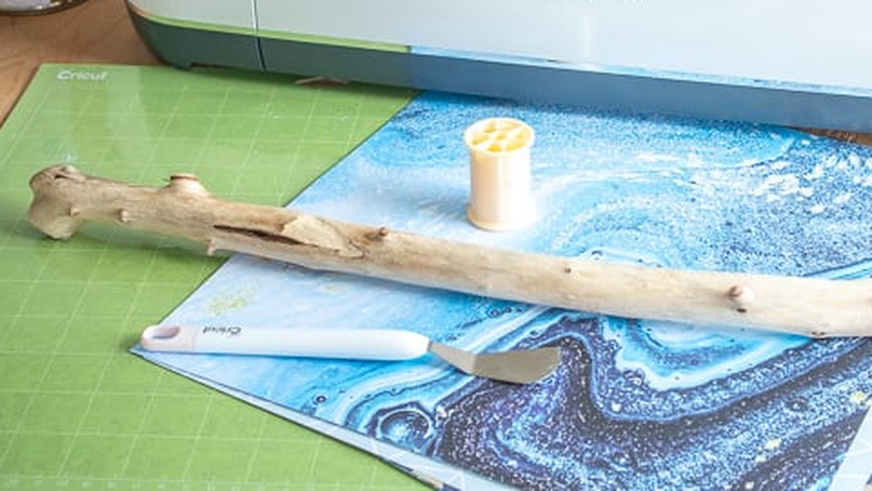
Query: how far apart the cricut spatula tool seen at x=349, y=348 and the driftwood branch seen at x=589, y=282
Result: 4.7in
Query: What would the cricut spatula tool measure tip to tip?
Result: 7.8in
